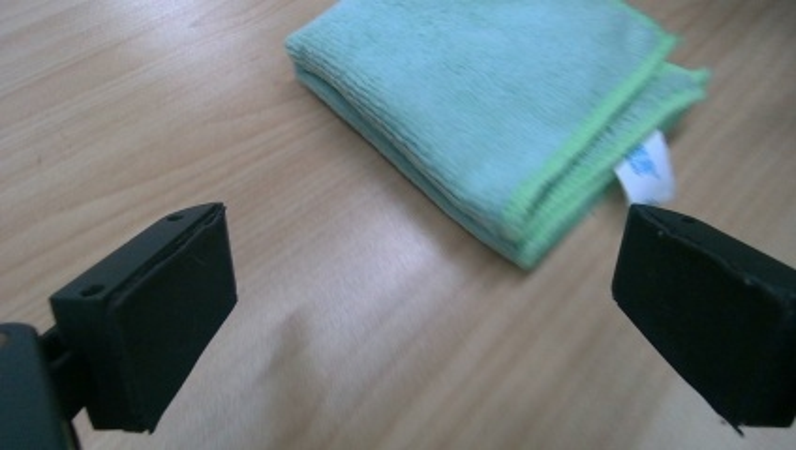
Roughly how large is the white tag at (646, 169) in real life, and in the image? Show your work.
Physical size ~ 2.2 cm
Edges: (636, 148), (663, 202)
Apparent size = sqrt((663 - 636)**2 + (202 - 148)**2) = 60 px
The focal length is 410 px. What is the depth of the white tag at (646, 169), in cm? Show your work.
Distance = focal length * physical size / apparent size = 410 * 2.2 / 60 = 15.0 cm
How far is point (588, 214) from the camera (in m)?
0.15
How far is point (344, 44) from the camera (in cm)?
16.0
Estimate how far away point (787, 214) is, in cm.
15.5
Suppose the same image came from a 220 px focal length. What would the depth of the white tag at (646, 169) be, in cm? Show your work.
Distance = focal length * physical size / apparent size = 220 * 2.2 / 60 = 8.1 cm
